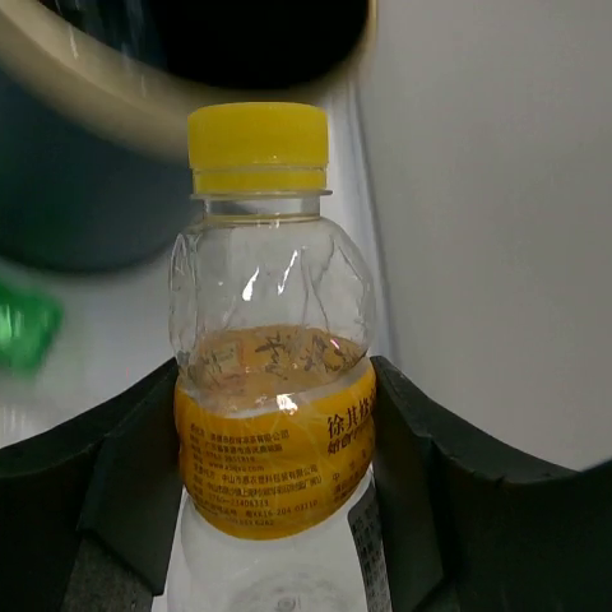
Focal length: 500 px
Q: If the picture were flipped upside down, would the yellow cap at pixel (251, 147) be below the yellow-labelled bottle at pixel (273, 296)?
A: yes
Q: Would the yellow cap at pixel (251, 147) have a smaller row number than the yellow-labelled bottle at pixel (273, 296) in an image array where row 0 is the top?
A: yes
